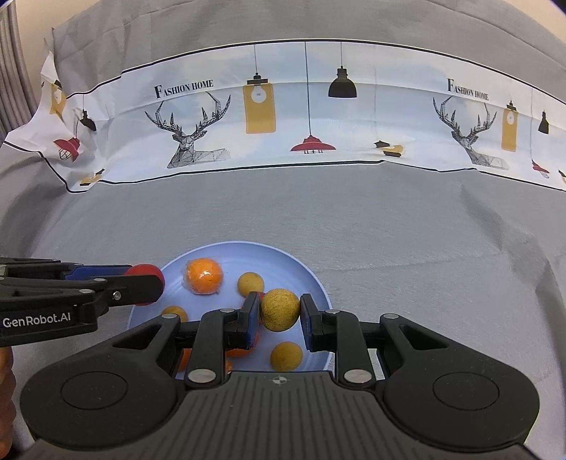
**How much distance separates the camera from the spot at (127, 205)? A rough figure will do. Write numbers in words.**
three hundred ninety millimetres

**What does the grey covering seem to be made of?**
Woven fabric

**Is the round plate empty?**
No, it has several small round fruits on it.

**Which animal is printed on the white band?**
A deer with antlers

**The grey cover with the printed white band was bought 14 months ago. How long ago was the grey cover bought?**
14 months ago

